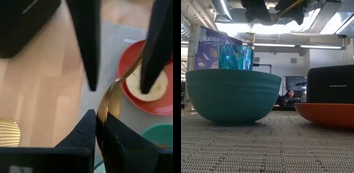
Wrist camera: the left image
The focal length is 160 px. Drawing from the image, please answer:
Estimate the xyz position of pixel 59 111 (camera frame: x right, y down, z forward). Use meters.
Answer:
(-0.064, 0.059, 0.368)

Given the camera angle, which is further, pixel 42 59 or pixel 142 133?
pixel 42 59

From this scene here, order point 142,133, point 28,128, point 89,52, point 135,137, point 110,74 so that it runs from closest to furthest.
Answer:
point 135,137 → point 89,52 → point 142,133 → point 28,128 → point 110,74

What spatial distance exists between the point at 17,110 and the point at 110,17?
36.4cm

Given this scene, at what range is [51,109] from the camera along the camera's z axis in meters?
0.368

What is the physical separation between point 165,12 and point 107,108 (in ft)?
0.195

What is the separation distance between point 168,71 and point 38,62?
342 millimetres

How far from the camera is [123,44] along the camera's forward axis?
43.7 centimetres

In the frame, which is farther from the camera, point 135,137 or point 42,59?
point 42,59

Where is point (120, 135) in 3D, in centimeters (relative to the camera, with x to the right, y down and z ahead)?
(1.5, 2.1, 6.9)

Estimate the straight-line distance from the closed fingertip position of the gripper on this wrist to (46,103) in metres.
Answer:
0.283

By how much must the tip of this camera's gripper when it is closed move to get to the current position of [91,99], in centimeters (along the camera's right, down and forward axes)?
(0.5, 1.2, 27.2)

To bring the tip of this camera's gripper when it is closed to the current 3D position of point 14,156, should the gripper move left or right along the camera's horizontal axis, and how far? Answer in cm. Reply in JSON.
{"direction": "left", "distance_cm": 2.3}

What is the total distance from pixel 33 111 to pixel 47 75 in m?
0.096

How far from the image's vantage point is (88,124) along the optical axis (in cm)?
8.0

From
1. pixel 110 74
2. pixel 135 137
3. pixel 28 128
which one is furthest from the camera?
pixel 110 74

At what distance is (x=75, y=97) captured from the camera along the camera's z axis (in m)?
0.381

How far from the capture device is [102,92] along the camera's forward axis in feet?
1.278

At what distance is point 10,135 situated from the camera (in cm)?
31.4

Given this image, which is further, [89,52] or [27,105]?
[27,105]

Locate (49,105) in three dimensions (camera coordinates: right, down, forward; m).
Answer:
(-0.090, 0.046, 0.371)

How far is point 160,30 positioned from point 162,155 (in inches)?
2.49

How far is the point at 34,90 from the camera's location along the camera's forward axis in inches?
14.92

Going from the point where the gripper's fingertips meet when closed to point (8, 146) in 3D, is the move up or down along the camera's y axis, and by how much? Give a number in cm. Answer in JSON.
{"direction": "down", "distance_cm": 10.2}

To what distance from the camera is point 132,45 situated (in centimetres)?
39.9

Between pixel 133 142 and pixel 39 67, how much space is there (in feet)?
1.221

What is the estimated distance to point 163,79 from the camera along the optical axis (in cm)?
39.0
